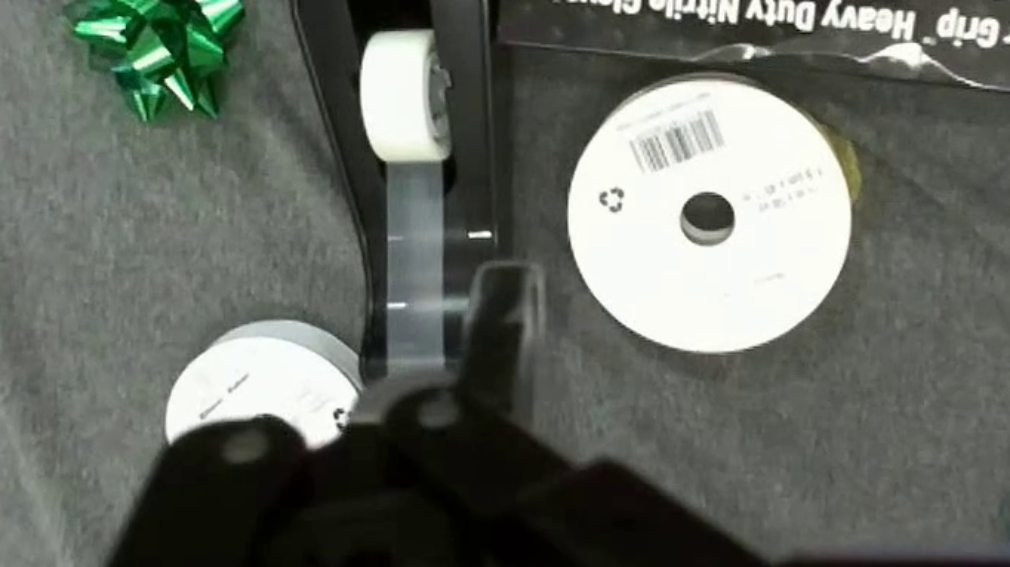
Operator: depth check: the box at (947, 12) vs the white ribbon spool at (710, 279), which is farther
Robot: white ribbon spool
Operator: Teleop here, how wide is the white ribbon spool at (710, 279) so I can set the jaws, in millimetres? Number only.
Robot: 102
Operator: what depth is the dispenser at (473, 136) at
[millimetres] Number only.
Robot: 353
